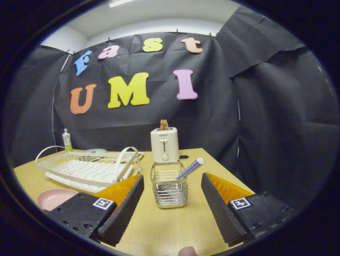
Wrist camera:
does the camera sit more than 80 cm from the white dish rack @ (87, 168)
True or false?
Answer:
False
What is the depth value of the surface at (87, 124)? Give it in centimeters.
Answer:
78.8 cm
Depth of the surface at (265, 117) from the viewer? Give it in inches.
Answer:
19.9 in
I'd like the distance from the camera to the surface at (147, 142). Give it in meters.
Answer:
0.810 m
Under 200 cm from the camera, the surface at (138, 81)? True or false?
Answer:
True
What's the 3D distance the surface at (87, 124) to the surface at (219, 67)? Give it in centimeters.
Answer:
127.2 cm
